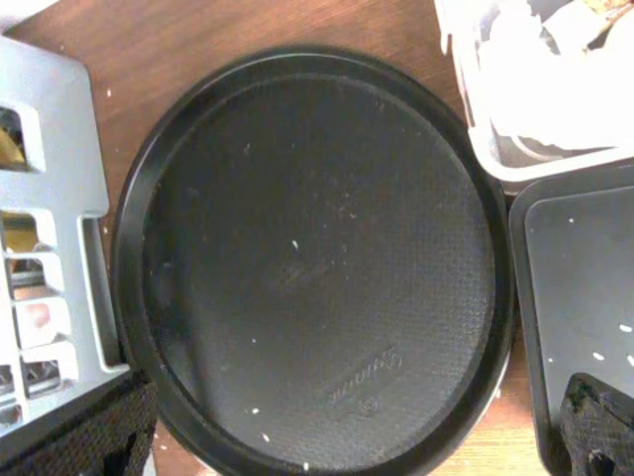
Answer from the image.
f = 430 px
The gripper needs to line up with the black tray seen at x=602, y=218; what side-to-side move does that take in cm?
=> right: 15.6cm
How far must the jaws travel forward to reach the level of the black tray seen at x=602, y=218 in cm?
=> 18.3cm
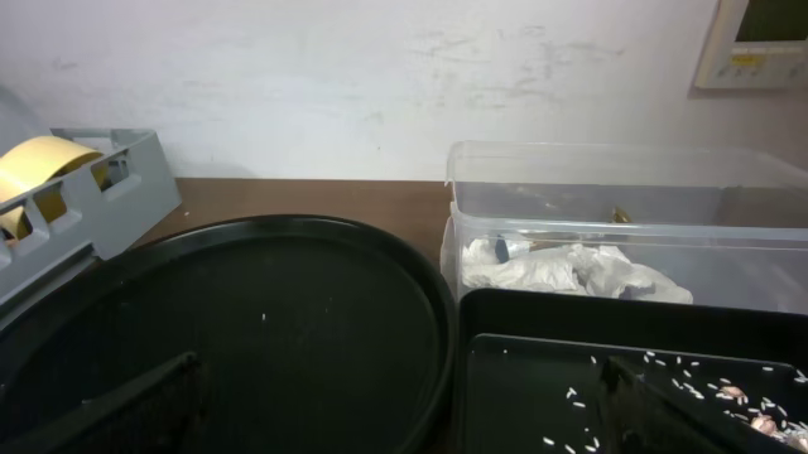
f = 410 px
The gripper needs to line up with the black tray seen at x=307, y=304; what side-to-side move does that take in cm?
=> left: 8.6cm
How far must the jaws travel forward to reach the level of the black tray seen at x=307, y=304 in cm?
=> 23.5cm
